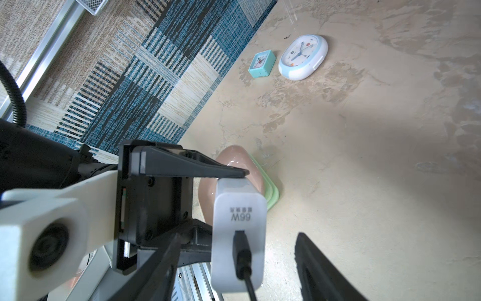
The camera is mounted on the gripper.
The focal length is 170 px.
Is my end effector aligned on the white adapter seen at (239, 208) inside 11 mm?
(A) Yes
(B) No

B

Please tell me the depth of the white adapter seen at (239, 208) as seen from the camera.
(A) 88 mm
(B) 126 mm

A

